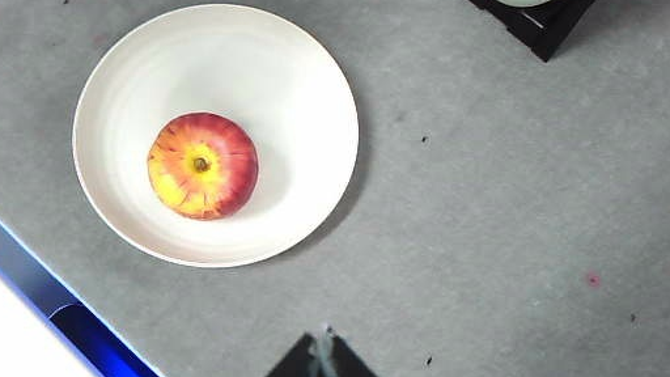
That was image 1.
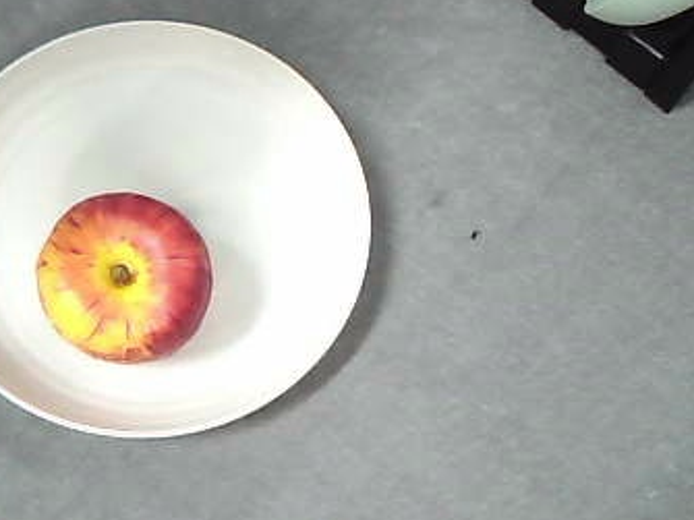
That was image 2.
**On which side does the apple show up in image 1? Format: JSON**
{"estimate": "left"}

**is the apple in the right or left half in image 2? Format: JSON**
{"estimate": "left"}

